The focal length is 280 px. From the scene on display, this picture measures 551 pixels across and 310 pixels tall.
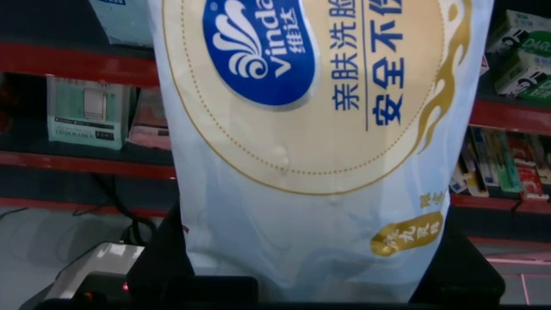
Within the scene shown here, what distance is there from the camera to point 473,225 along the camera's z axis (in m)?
1.14

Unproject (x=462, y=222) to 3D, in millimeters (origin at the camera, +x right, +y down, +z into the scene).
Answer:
(772, 263, 1137)

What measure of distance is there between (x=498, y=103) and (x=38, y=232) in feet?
4.62

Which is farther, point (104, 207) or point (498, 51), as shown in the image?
point (104, 207)

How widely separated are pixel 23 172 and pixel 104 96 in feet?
2.00

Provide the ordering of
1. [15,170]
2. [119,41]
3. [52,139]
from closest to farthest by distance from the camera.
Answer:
[119,41] < [52,139] < [15,170]

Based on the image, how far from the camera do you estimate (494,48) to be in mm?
409

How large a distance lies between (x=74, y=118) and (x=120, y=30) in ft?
1.62

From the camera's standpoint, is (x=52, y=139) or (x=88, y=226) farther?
(x=88, y=226)

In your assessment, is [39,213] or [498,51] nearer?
[498,51]

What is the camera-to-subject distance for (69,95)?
0.68 m

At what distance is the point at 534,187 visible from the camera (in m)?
0.81

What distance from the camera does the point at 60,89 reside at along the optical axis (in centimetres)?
67.6

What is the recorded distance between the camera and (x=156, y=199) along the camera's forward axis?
1.06 m

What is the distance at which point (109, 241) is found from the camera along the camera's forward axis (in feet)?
3.45

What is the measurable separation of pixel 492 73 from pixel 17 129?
40.20 inches

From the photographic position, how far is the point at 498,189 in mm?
799

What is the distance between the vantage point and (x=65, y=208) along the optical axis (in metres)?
1.02

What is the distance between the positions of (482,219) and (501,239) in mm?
103

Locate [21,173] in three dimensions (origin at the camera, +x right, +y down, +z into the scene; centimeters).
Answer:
(-89.7, 5.5, 100.1)

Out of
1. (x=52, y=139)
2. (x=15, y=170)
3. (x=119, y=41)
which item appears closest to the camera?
(x=119, y=41)

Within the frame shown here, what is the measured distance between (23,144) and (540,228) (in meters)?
1.79

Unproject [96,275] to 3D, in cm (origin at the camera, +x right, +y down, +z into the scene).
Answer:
(-54.5, 36.5, 86.8)
